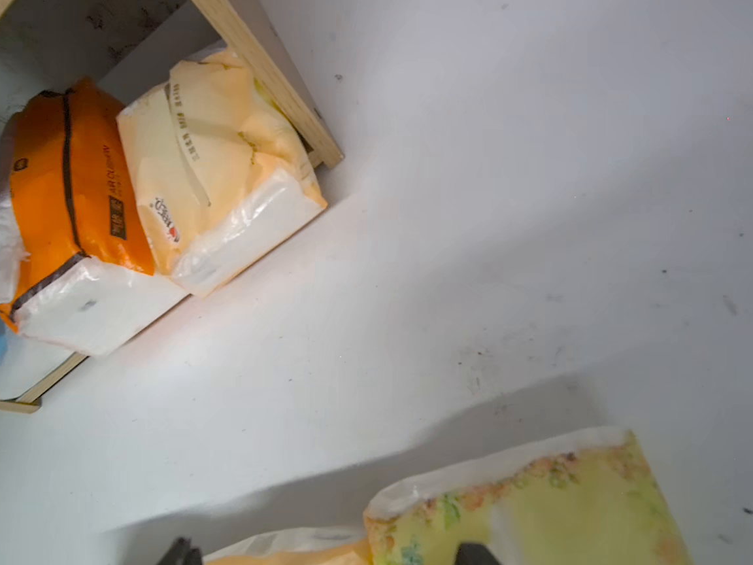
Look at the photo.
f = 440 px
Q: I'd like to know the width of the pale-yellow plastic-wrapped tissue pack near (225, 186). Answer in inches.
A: 3.7 in
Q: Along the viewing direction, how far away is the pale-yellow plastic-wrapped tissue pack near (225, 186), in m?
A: 0.223 m
